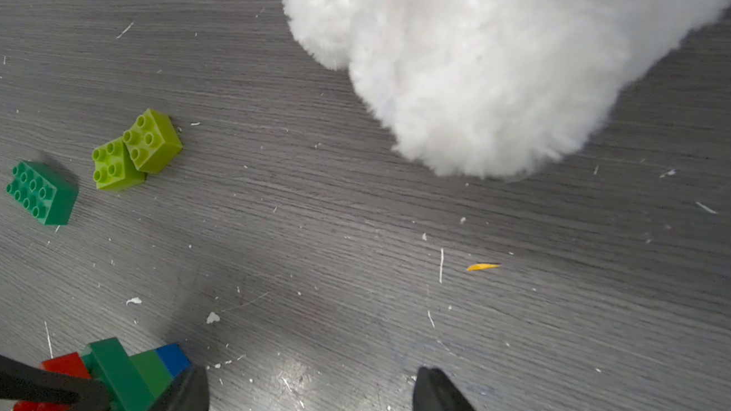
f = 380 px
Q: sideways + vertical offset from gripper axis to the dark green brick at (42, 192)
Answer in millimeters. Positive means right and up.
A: -238, -70
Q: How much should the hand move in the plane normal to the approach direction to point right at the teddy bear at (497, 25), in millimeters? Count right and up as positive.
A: +33, +79
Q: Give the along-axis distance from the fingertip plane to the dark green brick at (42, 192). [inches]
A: 8.5
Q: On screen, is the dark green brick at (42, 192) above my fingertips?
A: yes
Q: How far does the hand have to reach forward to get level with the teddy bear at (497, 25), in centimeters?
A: 1.2
